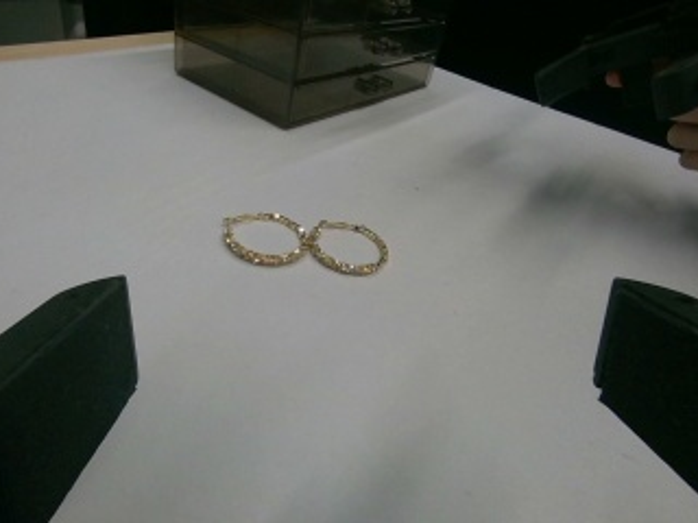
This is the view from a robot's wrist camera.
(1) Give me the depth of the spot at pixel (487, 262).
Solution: 28 centimeters.
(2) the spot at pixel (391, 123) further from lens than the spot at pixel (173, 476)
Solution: Yes.
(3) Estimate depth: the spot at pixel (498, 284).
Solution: 26 centimeters.
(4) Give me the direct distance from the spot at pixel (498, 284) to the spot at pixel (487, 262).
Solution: 2 centimeters.
